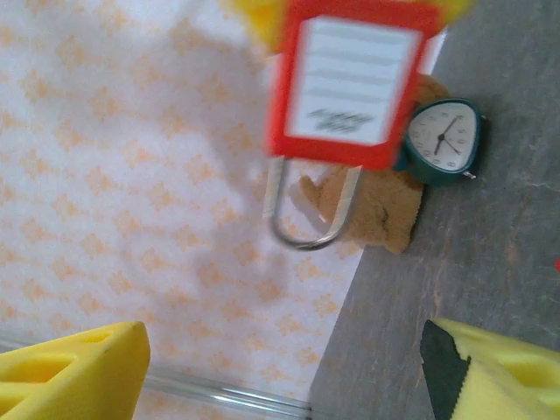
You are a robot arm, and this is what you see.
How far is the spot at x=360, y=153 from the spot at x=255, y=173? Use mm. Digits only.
536
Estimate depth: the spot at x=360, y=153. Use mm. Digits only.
101
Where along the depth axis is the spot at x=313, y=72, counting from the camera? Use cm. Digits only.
8.9
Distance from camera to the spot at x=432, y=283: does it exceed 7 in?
Yes
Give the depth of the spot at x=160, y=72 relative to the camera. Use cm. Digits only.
57.8
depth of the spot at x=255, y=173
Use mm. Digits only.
631
